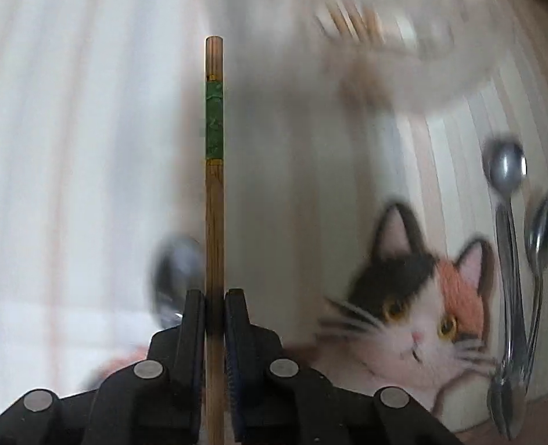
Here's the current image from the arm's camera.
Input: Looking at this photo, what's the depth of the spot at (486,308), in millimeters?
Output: 208 mm
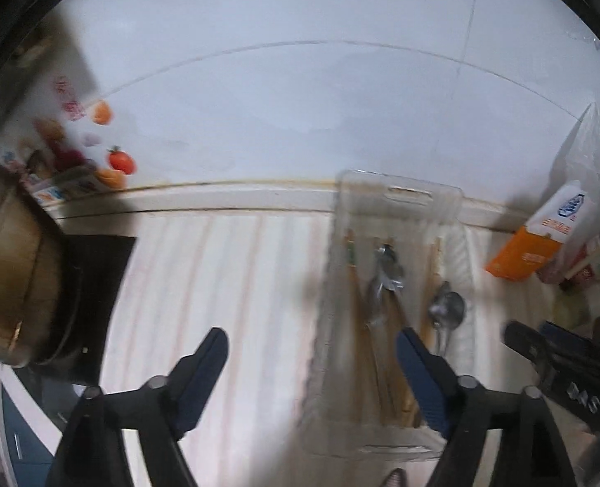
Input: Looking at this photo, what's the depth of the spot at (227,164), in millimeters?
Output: 318 mm
